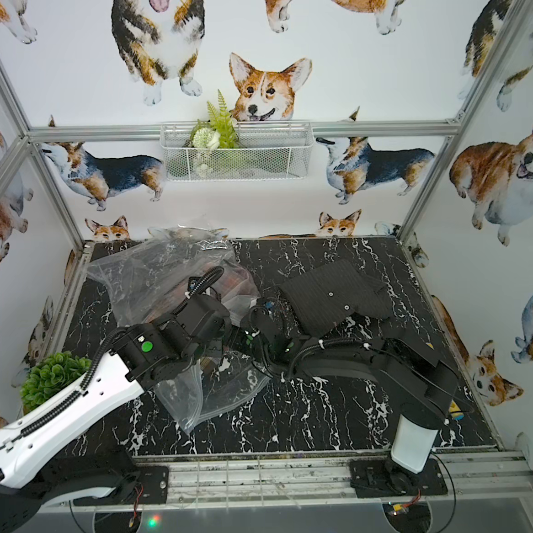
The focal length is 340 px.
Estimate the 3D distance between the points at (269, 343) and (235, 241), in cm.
59.7
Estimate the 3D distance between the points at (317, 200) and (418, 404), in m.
0.810
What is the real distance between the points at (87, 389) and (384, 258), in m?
1.068
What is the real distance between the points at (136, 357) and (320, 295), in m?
0.711
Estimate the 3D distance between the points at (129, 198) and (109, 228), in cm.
17.4
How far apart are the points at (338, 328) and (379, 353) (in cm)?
49.5
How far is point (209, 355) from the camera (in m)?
0.632
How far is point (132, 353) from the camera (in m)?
0.467
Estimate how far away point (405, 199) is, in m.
1.161
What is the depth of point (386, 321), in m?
1.021
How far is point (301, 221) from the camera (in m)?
1.238
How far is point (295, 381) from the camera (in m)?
0.907
